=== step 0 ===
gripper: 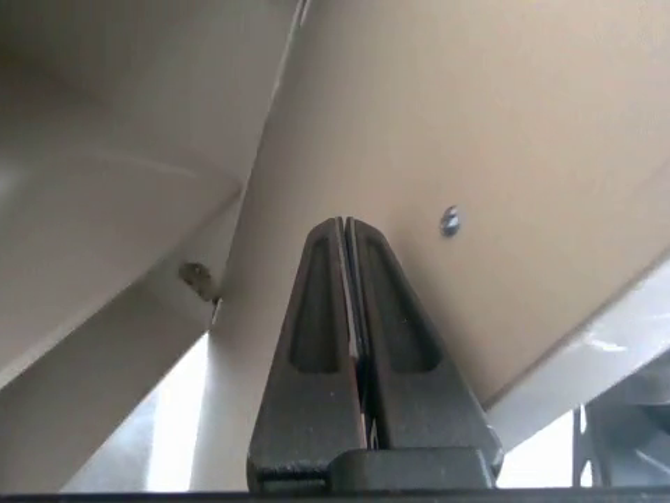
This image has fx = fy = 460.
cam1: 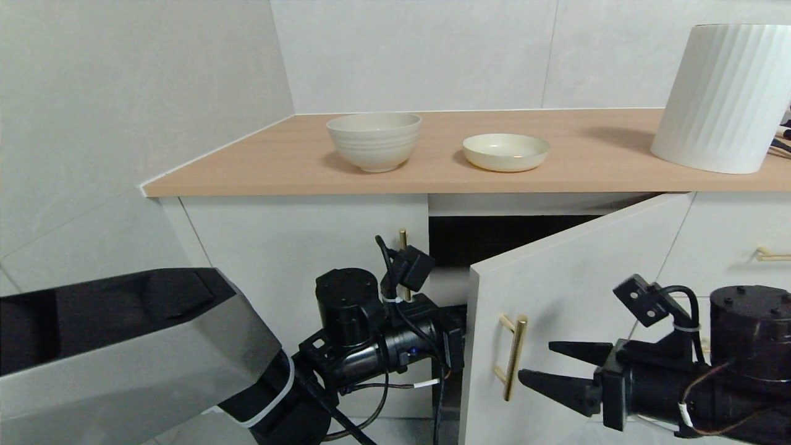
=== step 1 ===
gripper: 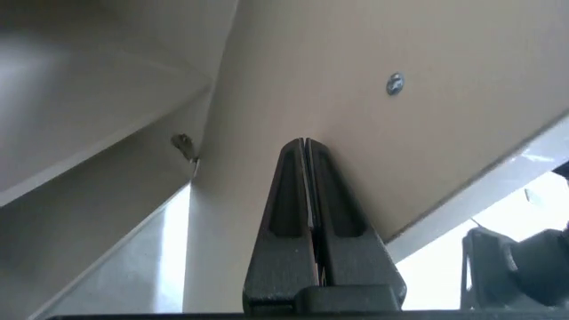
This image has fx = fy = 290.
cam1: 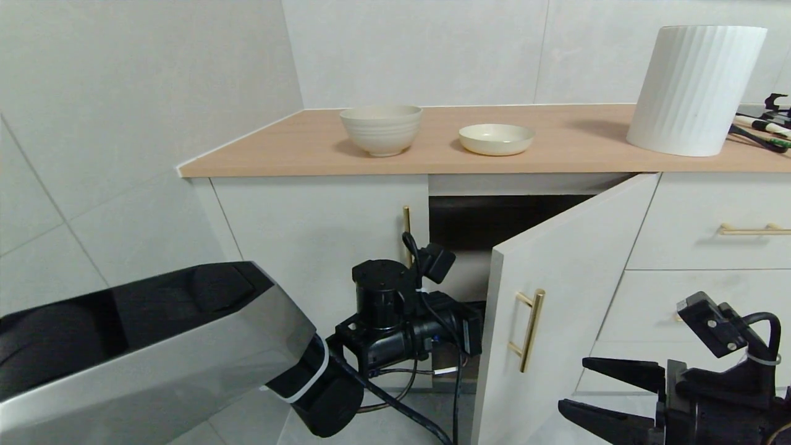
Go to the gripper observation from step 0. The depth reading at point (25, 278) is 0.329m.
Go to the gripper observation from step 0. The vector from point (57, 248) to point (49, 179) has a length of 0.086m.
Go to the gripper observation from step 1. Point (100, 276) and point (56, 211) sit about 0.179m from each other.
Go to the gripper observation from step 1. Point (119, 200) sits 0.568m from the camera.
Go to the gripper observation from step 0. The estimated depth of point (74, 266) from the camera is 0.354m.
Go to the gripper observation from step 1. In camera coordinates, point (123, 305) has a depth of 0.584m.
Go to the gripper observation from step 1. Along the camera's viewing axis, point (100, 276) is 0.600m out.
